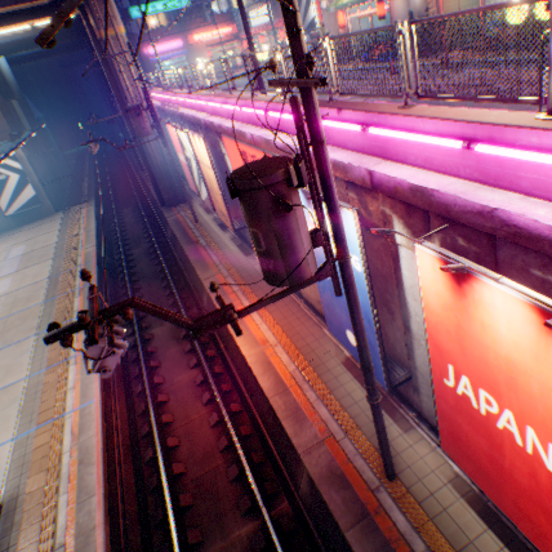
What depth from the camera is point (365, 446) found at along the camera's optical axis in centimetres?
973

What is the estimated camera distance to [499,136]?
15.4 feet

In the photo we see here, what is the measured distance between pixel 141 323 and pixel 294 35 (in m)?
16.6

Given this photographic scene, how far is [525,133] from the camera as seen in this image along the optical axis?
4.37m

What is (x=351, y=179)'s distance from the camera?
7.44 m

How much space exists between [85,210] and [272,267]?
32.0 meters

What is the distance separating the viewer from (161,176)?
89.9ft

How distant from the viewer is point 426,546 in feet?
25.7

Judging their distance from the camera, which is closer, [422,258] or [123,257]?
[422,258]

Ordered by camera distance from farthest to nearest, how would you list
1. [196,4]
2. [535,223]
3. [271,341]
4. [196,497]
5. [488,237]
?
1. [196,4]
2. [271,341]
3. [196,497]
4. [488,237]
5. [535,223]

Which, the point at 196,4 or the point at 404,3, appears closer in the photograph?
the point at 404,3

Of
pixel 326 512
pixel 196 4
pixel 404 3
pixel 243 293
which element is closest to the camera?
pixel 326 512

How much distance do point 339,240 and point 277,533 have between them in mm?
7366

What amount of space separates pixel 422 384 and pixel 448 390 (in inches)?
97.6

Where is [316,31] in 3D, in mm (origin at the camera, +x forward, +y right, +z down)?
(30520, 3229, -19277)

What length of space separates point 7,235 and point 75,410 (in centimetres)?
2528

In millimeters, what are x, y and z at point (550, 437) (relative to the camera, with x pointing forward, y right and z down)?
(4817, 3165, 1834)

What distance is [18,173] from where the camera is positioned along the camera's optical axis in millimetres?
31834

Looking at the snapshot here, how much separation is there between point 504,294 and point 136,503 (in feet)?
36.2

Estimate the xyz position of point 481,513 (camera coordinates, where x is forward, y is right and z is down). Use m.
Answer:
(7.97, 3.84, 4.36)

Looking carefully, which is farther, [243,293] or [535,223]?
[243,293]

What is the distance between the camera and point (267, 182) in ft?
16.1

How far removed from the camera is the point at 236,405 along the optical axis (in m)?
13.4
